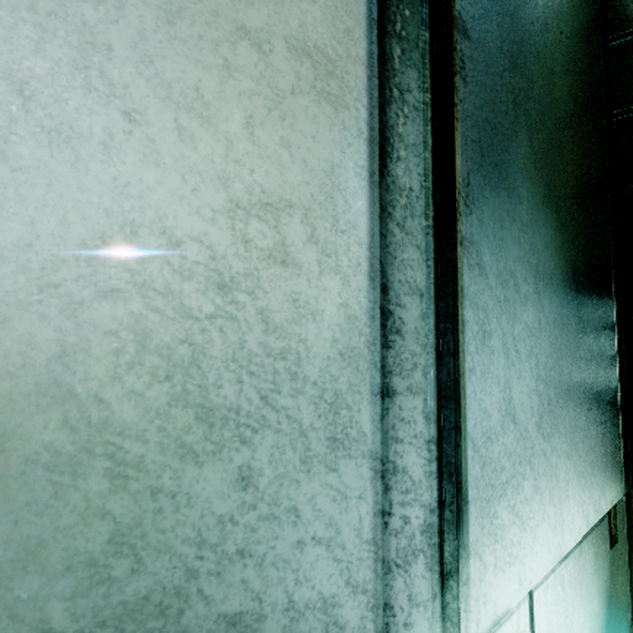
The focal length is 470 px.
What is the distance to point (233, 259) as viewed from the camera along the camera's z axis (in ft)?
3.17

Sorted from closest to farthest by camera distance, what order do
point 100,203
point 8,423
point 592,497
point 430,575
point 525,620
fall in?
1. point 8,423
2. point 100,203
3. point 430,575
4. point 525,620
5. point 592,497

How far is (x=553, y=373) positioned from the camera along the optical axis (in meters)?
1.70

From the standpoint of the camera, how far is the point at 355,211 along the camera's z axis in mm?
1088

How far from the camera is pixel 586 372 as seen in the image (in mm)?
1976

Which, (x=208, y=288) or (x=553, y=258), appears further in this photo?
(x=553, y=258)

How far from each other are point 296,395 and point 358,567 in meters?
0.41

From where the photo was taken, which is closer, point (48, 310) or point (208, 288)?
point (48, 310)

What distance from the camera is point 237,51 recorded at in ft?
3.20

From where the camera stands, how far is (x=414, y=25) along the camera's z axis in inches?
46.1

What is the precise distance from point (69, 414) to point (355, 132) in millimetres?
845

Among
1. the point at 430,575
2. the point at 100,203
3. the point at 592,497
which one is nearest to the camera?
the point at 100,203

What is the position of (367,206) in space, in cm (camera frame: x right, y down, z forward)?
(12, -26, 110)

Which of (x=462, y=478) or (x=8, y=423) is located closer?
(x=8, y=423)

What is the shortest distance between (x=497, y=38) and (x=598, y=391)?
1.54 meters

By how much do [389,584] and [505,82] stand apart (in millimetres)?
1502

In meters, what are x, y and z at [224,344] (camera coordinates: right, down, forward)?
(-0.19, 0.05, 0.96)

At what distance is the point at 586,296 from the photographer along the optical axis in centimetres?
202

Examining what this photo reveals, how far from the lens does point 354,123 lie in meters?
1.09

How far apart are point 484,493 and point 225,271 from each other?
0.93 meters

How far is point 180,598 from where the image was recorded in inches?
36.1

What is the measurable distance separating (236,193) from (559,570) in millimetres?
1680

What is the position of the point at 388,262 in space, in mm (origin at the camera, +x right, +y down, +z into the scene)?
(174, -134, 1122)
